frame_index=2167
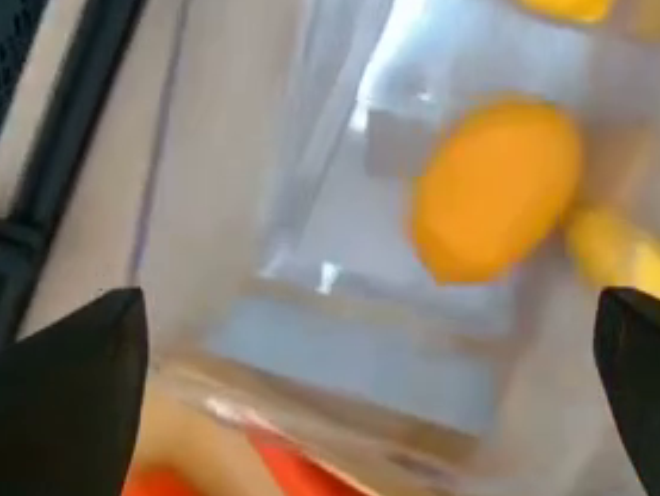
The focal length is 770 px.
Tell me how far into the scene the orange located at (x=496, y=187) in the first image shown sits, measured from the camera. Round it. 29 cm
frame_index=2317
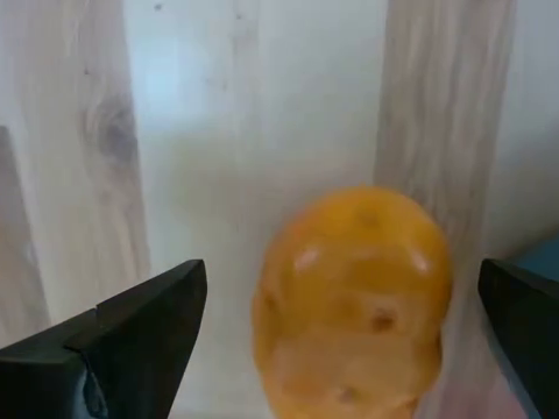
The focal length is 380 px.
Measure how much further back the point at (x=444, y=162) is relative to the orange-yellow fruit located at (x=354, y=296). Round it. 4 cm
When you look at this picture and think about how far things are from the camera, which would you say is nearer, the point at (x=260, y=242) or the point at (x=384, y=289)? the point at (x=384, y=289)
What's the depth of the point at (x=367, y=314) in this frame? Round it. 10 cm
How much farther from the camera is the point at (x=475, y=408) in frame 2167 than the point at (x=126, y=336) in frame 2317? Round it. 23 cm
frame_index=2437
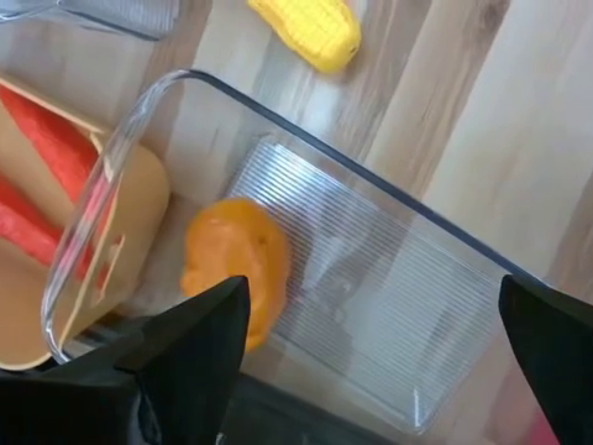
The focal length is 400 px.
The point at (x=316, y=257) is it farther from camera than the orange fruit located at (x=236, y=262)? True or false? true
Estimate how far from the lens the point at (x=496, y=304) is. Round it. 25 cm
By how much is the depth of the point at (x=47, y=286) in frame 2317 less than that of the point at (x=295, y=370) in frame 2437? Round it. 13 cm
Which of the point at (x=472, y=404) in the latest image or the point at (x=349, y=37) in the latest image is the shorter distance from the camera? the point at (x=349, y=37) in the latest image
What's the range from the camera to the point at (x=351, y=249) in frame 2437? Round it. 27 cm
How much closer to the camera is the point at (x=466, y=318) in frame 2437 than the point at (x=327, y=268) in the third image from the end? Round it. 10 cm
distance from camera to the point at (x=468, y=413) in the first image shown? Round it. 30 cm
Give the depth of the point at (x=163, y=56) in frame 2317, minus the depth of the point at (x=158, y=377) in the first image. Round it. -15 cm
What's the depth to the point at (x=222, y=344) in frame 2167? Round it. 31 cm
